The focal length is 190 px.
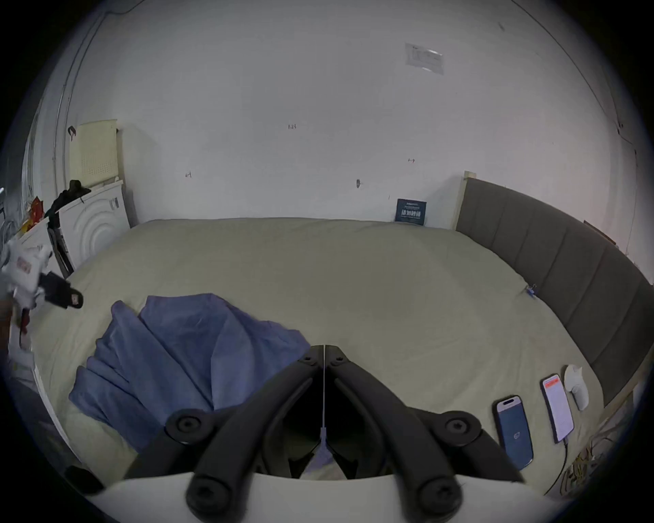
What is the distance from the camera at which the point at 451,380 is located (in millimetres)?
238

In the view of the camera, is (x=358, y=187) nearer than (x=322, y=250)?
No

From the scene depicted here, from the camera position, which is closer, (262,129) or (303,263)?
(303,263)

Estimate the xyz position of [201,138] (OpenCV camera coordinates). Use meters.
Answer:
(-0.694, -0.681, 0.774)

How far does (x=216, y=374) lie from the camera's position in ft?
0.72

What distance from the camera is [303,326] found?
1.153 feet

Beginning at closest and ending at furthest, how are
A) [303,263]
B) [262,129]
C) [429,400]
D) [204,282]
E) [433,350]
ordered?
1. [429,400]
2. [433,350]
3. [204,282]
4. [303,263]
5. [262,129]

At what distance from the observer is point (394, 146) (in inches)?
32.35

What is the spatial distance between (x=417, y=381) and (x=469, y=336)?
16.6 centimetres

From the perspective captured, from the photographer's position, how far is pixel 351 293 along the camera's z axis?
441 mm

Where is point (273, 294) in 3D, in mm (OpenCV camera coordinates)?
(-122, 74, 426)

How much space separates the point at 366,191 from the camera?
942 mm

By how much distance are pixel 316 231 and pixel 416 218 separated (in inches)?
23.41

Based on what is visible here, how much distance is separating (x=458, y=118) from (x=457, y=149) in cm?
19.1

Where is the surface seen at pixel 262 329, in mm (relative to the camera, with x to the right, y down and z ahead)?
(-113, 118, 312)

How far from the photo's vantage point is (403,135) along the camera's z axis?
2.583ft

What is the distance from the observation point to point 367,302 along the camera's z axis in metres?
0.41

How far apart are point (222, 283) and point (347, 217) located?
738 millimetres

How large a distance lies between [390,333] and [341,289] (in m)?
0.16

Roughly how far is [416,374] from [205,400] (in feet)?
1.06

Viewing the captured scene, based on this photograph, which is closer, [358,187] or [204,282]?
[204,282]

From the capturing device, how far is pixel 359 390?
0.211 feet

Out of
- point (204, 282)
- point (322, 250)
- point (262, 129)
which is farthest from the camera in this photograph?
point (262, 129)
